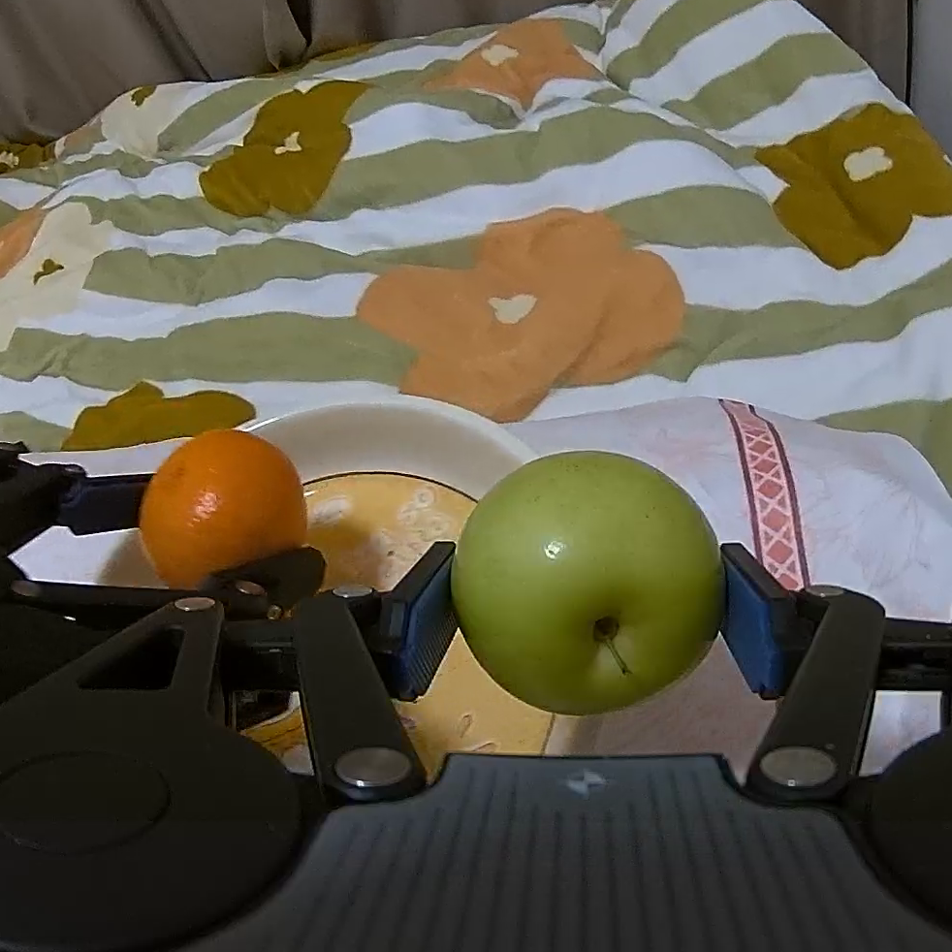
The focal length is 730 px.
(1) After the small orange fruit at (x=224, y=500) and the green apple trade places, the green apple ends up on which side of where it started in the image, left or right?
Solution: left
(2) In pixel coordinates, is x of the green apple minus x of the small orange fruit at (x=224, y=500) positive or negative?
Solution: positive
